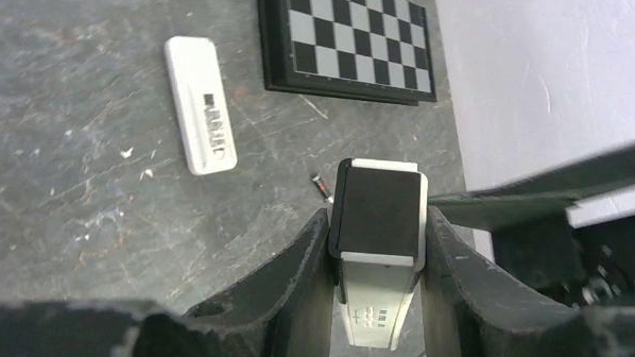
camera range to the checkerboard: 0.582m.
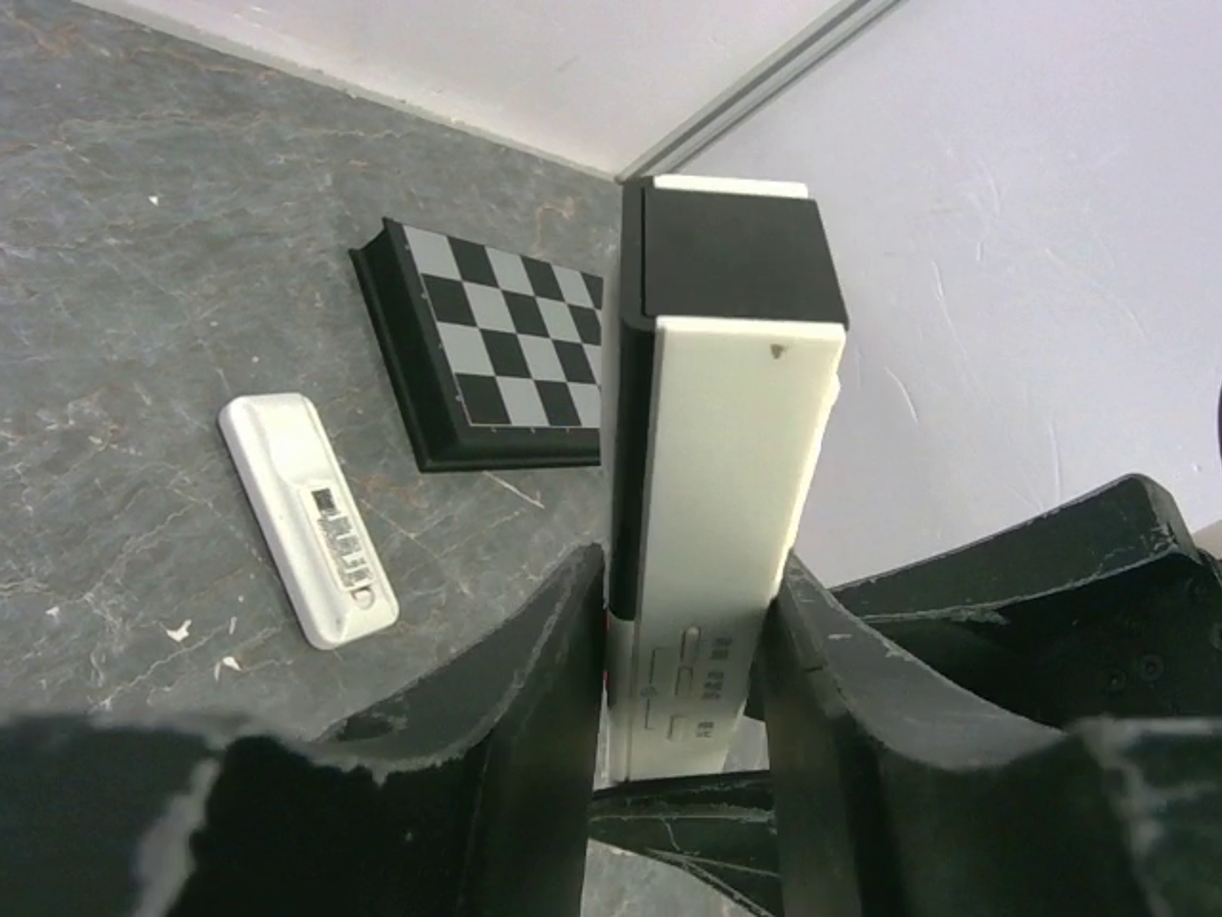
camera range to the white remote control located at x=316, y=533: 0.397m.
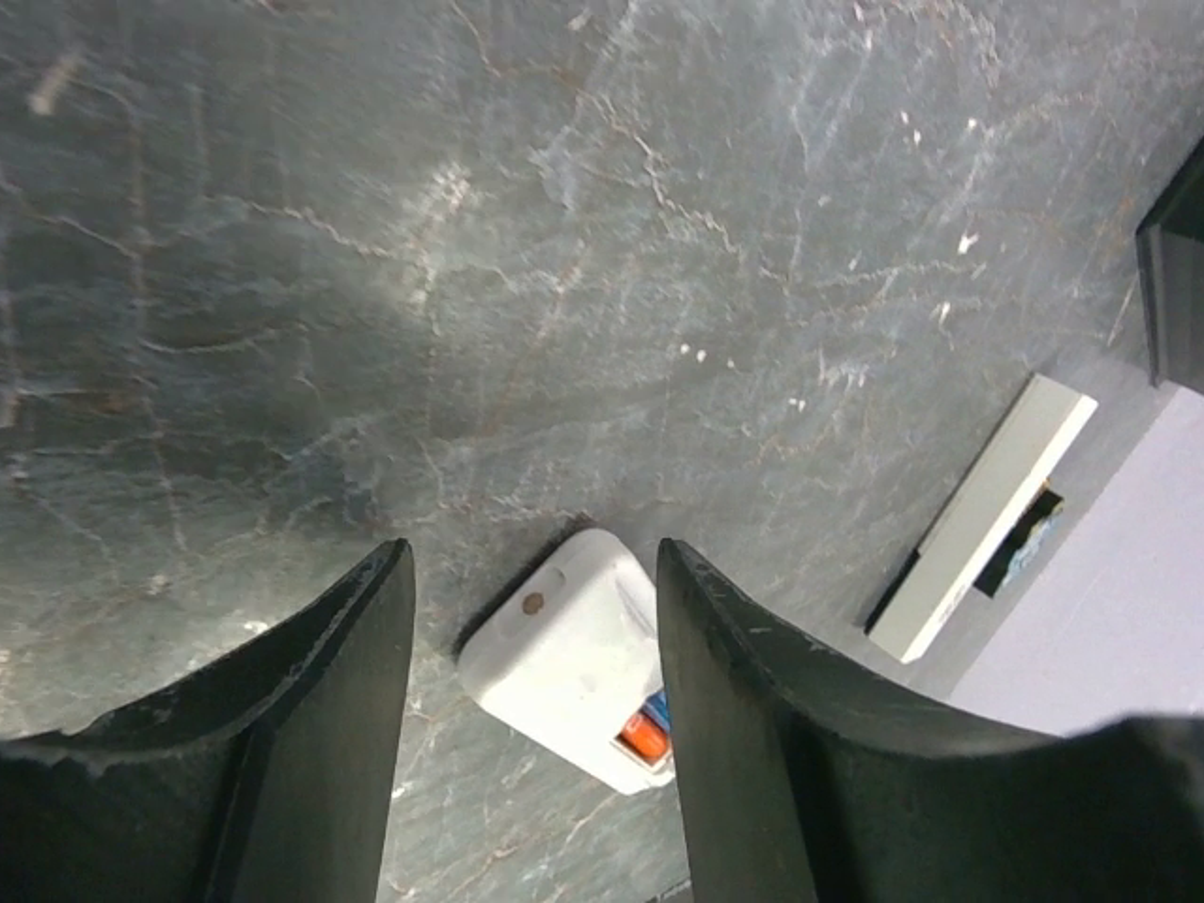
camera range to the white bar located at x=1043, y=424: 0.365m.
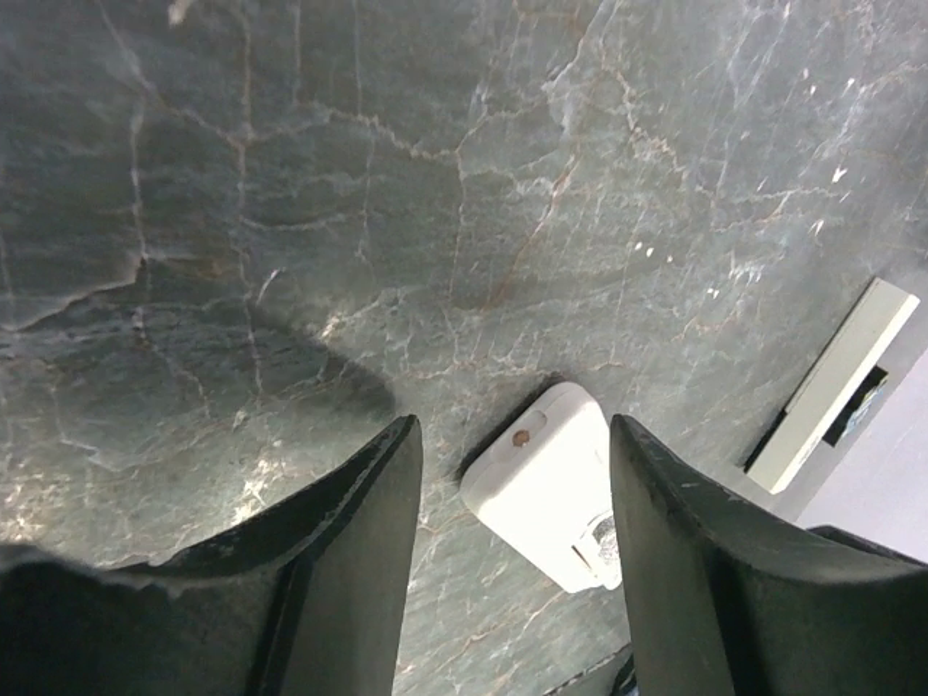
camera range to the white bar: 0.376m.
